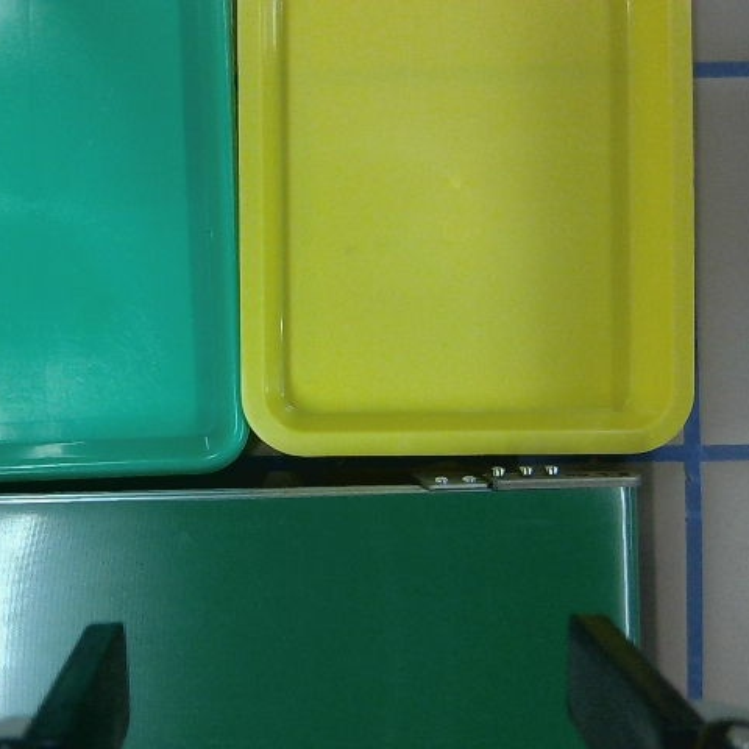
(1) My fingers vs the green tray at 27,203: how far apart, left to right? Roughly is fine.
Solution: left by 18 centimeters
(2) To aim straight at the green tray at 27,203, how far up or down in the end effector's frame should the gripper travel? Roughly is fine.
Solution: up by 13 centimeters
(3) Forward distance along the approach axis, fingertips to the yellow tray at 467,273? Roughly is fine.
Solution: approx. 30 centimeters
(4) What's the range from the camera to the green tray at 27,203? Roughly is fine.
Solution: approx. 45 centimeters
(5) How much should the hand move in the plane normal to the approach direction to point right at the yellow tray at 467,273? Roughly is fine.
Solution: right by 10 centimeters, up by 9 centimeters
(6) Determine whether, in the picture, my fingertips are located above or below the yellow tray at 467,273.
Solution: below
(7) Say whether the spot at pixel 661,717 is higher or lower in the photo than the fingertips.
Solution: lower
